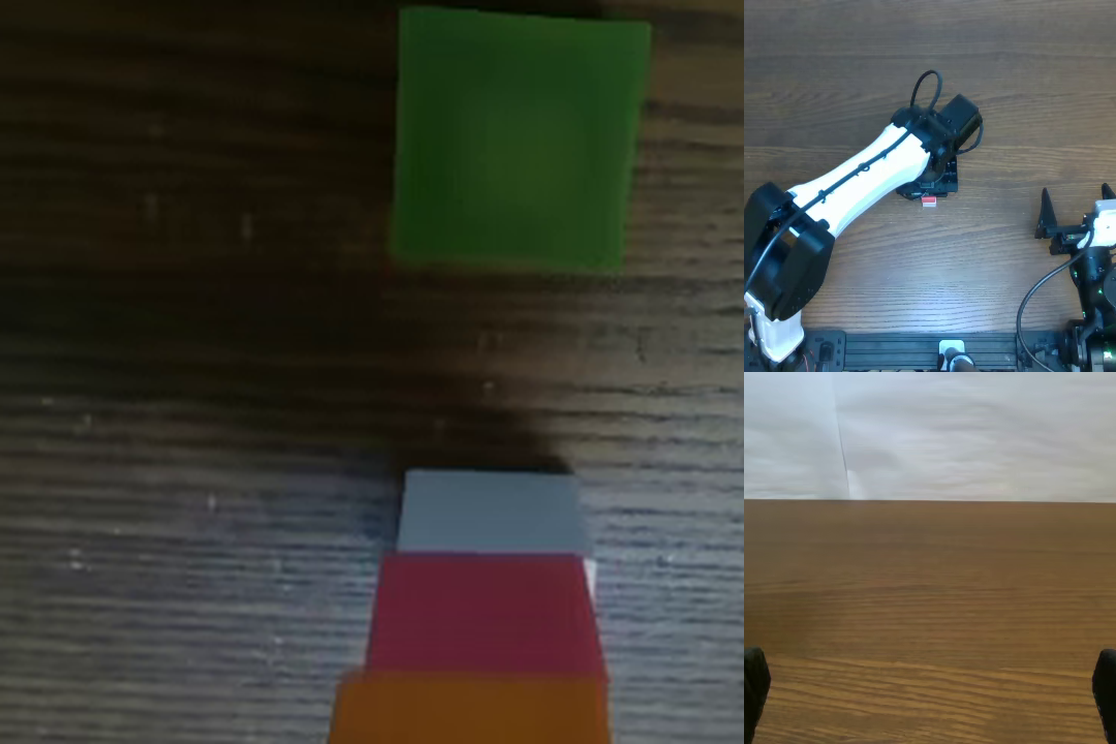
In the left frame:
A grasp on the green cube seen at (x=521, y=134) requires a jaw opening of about 1.0 in.
